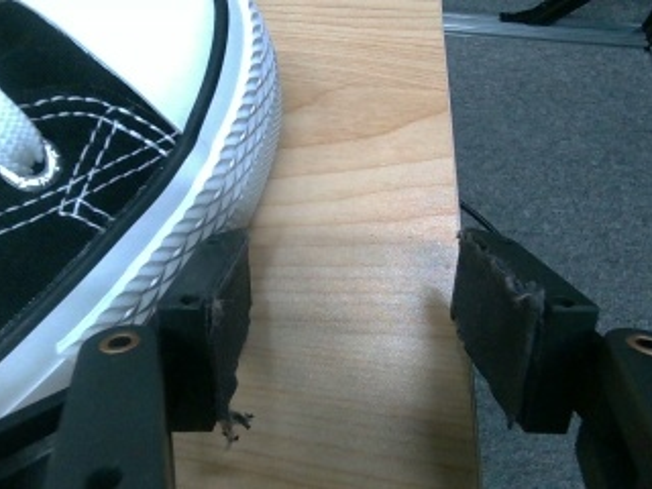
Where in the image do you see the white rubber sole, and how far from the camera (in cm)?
[184, 214], 8.9 cm

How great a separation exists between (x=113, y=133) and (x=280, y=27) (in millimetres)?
89

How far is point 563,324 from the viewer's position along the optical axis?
0.220 feet

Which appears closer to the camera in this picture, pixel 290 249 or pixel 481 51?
pixel 290 249

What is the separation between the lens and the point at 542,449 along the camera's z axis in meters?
0.64

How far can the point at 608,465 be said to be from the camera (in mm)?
63

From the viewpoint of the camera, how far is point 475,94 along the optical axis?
918 mm

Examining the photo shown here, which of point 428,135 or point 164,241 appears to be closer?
point 164,241

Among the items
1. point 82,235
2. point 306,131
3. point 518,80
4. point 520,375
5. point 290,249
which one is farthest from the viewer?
point 518,80

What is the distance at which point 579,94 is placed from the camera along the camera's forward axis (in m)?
0.92

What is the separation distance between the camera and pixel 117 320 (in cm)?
8.6

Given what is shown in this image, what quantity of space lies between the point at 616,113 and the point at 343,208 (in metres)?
0.99

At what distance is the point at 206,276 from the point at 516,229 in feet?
2.52

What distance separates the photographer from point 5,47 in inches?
4.78

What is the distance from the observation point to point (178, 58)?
0.417 feet

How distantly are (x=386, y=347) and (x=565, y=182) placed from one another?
82.6 centimetres

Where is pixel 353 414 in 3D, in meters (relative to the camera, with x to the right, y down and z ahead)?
(0.006, 0.039, 0.102)

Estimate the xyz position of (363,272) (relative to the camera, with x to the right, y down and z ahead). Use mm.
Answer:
(10, 7, 119)
